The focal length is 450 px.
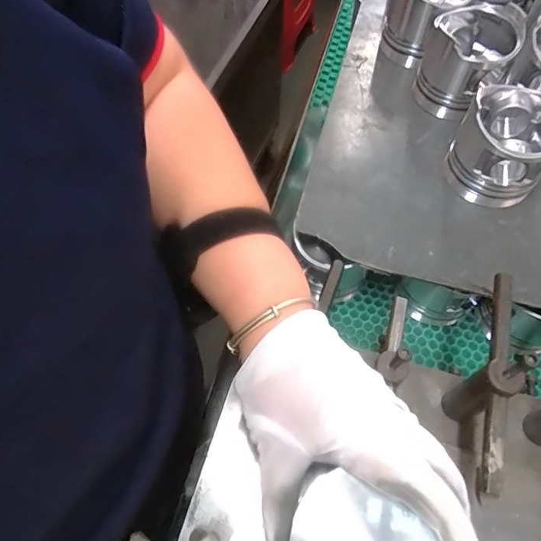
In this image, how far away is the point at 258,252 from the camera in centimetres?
29.3

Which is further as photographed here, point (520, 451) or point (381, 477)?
point (520, 451)

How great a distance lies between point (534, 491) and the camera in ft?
1.022

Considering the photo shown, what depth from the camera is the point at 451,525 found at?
205 millimetres

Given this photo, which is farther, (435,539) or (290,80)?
(290,80)

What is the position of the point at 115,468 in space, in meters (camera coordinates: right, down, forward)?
(-0.082, 0.105, 0.236)

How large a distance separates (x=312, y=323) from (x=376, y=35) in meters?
0.518

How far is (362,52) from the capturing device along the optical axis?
61.2cm

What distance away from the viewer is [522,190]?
455 millimetres

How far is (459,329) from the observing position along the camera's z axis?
1.682 ft

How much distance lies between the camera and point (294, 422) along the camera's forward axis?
0.795 feet

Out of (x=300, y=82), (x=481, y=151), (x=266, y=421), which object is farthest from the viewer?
(x=300, y=82)

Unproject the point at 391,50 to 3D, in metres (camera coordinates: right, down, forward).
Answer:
(0.159, -0.289, 0.598)

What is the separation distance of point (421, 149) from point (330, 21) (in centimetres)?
179.9

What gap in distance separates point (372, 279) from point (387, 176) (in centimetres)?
12.1

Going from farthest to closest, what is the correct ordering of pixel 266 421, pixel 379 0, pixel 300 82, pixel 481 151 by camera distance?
pixel 300 82 > pixel 379 0 > pixel 481 151 > pixel 266 421

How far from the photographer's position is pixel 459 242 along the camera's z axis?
0.458m

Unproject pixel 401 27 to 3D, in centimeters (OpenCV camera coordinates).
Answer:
(16.3, -30.2, 56.5)

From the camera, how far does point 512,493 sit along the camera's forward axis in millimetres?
308

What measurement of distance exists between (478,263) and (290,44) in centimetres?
204.2

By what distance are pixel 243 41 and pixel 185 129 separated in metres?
1.151

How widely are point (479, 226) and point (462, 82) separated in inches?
6.54
